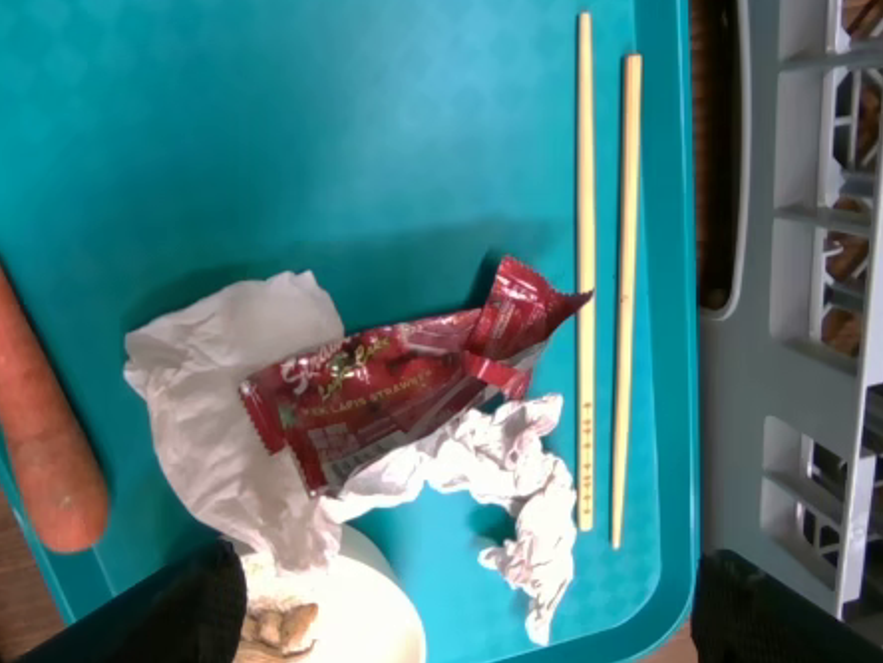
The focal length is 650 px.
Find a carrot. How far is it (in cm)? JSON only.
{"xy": [52, 454], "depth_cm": 24.7}
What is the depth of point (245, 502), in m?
0.24
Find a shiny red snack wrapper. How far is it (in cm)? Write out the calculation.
Location: (356, 397)
Edges: (267, 446), (570, 295)
Size in the image = √((570 - 267)² + (446 - 295)²) = 339 px
True size ≈ 13.1 cm
Depth = focal length × true size / size in the image = 650 × 13.1 / 339 = 25.1 cm
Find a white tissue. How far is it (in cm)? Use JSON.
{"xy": [263, 321], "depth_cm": 25.6}
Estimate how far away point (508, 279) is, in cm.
26.2
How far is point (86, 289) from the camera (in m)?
0.25
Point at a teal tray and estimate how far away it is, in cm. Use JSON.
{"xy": [179, 138], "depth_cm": 24.1}
